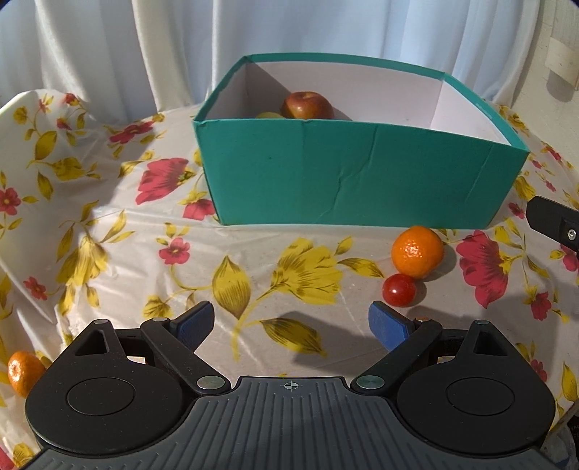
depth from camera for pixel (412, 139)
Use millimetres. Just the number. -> 167
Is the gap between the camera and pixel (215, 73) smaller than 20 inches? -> yes
